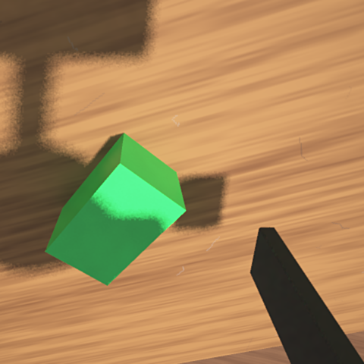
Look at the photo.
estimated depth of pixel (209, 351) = 0.209 metres.
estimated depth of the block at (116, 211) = 0.111 metres.
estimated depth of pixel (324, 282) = 0.188 metres.
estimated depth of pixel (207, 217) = 0.156 metres.
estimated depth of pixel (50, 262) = 0.159 metres.
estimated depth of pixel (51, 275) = 0.163 metres.
